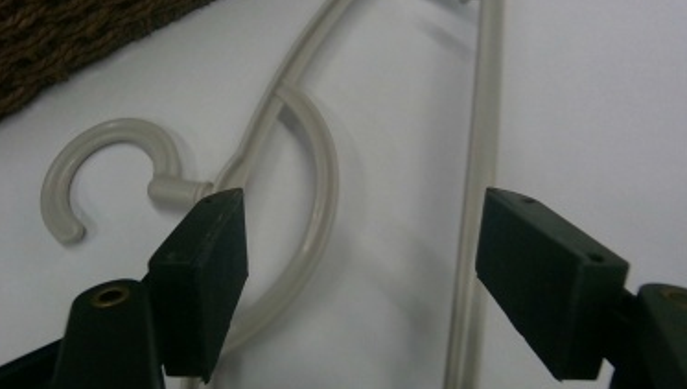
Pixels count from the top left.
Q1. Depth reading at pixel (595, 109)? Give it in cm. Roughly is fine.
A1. 19 centimetres

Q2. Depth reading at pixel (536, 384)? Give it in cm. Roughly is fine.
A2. 15 centimetres

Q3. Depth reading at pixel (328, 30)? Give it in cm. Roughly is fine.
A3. 21 centimetres

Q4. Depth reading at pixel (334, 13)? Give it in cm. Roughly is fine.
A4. 21 centimetres

